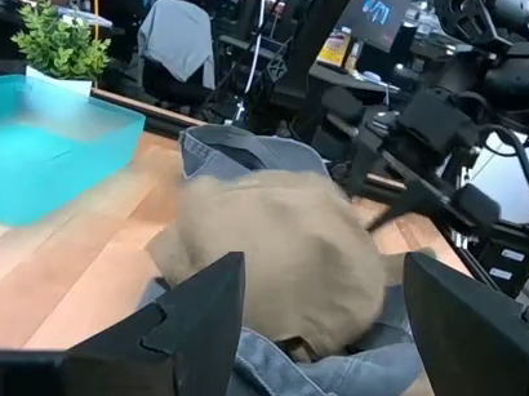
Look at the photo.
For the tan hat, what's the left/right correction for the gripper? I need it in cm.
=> left by 1.5
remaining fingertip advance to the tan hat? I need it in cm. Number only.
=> 18.5
